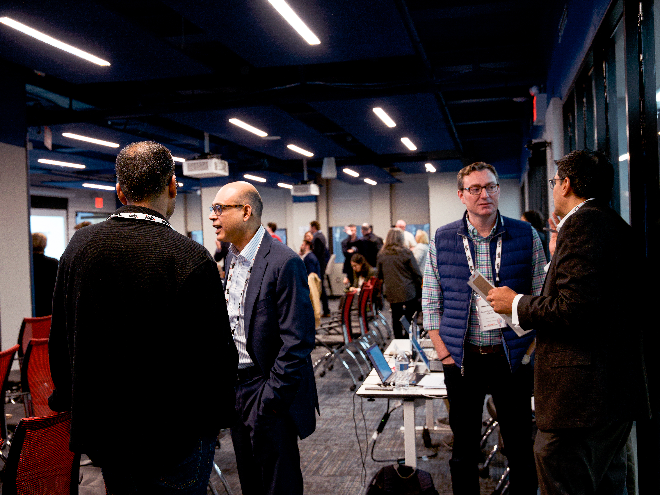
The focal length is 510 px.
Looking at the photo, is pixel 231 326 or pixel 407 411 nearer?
pixel 231 326

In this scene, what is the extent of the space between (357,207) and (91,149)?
8867mm

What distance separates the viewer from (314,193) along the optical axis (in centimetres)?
1257

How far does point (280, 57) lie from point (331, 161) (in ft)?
20.2

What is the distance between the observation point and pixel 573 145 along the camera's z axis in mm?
4776

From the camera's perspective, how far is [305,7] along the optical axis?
161 inches

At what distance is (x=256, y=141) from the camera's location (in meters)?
9.31

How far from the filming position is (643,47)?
218cm

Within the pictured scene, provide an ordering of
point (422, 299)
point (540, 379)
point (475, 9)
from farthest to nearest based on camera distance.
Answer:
point (475, 9) → point (422, 299) → point (540, 379)

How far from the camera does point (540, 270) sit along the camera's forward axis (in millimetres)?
2447

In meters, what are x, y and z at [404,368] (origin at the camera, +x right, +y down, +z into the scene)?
(0.45, 0.73, 3.10)

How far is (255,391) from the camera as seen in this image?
2.02 metres

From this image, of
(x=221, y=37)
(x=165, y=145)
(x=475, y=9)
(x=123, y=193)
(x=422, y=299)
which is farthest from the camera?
(x=165, y=145)

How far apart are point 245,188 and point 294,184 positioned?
12.2m

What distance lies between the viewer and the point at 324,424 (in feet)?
14.9

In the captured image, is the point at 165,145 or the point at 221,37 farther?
the point at 165,145

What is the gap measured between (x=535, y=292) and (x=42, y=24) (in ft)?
14.0

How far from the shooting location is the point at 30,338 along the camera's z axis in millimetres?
4803

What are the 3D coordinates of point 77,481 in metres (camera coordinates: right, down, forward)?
(-0.97, 0.90, 1.94)

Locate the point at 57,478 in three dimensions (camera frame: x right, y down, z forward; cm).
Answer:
(-105, 89, 194)

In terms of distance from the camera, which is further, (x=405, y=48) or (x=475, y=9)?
(x=475, y=9)

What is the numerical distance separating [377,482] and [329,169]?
30.0ft

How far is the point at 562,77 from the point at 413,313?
3.63 metres
